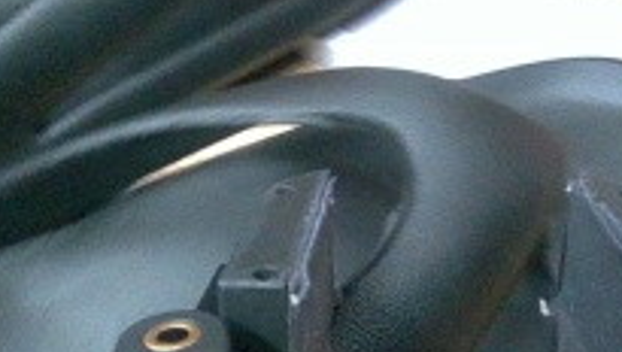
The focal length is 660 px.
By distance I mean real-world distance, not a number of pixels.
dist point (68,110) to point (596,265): 15.5 centimeters
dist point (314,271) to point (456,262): 2.6 centimeters
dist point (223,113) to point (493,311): 9.4 centimeters
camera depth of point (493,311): 10.0 centimeters
